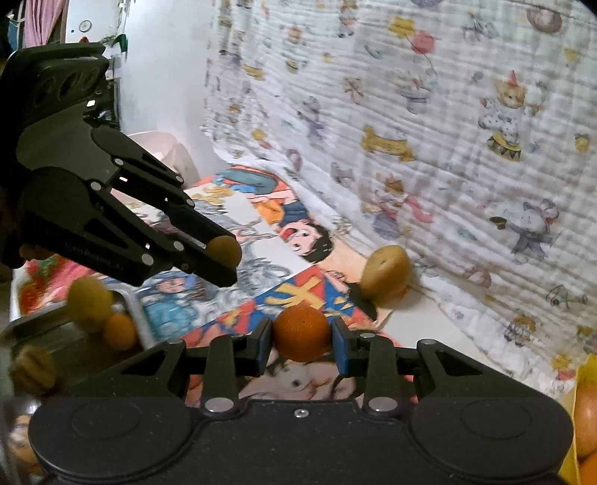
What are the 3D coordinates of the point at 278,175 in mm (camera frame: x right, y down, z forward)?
(-40, -137, 456)

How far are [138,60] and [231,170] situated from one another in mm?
1635

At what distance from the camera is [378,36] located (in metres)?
0.23

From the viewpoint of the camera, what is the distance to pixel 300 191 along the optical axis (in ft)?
1.39

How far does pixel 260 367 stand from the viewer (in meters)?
0.10

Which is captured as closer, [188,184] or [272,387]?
[272,387]

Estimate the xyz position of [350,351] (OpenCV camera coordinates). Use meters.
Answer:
(0.019, 0.036, 0.103)

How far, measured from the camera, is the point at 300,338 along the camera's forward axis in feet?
0.45

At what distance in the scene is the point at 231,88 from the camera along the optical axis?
1.644ft

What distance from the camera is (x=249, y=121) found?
1.633 ft

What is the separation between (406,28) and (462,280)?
289 millimetres

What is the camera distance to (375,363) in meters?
0.08

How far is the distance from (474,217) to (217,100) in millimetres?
589

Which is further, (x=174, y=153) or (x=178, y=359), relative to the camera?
(x=174, y=153)

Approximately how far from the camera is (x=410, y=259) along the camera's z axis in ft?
1.07

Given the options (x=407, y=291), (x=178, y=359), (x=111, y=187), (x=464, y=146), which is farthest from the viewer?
(x=407, y=291)

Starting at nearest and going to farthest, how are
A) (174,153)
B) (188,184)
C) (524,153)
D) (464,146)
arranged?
(524,153)
(464,146)
(174,153)
(188,184)

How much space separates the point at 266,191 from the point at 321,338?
1.129ft

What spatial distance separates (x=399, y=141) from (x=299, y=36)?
23.0cm

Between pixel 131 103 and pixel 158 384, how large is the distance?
2.40m

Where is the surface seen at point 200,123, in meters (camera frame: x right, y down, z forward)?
(-0.303, -0.401, 0.733)

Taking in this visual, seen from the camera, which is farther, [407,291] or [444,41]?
[407,291]

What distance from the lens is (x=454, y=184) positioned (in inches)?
9.82
